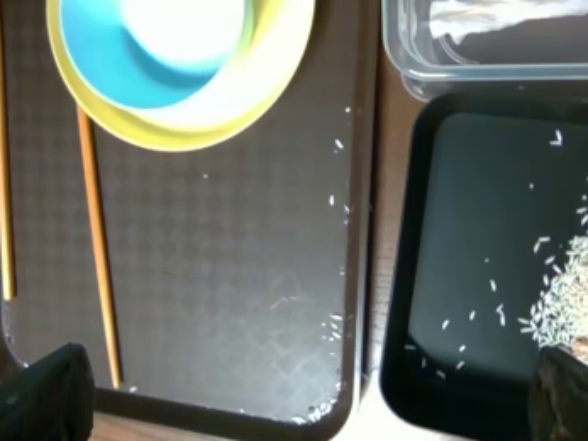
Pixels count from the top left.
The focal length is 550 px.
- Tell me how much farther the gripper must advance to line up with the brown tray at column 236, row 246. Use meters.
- Looks like 0.248 meters.
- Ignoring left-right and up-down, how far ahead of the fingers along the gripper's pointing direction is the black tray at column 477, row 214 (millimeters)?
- Still 218 millimeters.
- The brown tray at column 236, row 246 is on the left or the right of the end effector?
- left
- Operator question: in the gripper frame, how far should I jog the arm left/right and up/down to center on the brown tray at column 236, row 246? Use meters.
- Go 0.048 meters left and 0.115 meters down.
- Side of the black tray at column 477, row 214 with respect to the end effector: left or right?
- Right, no doubt.
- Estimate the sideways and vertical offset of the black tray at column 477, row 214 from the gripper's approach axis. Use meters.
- Shift 0.100 meters right and 0.075 meters down.
